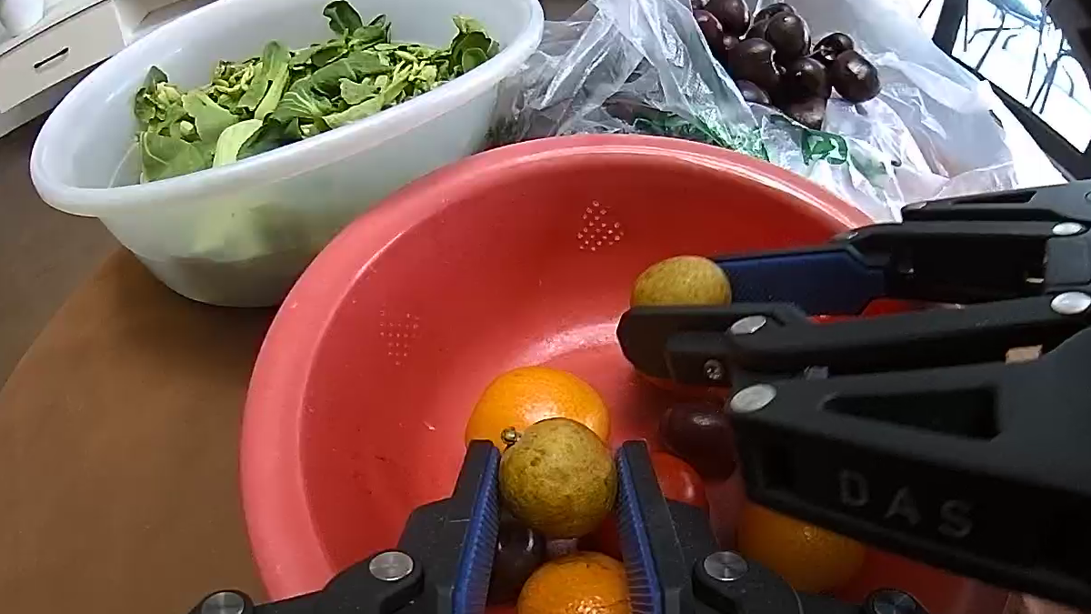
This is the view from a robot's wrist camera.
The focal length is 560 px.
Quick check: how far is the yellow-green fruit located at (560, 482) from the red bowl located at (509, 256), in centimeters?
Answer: 9.4
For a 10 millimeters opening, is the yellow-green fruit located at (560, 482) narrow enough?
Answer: no
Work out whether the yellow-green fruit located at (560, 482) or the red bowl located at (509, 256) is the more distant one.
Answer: red bowl
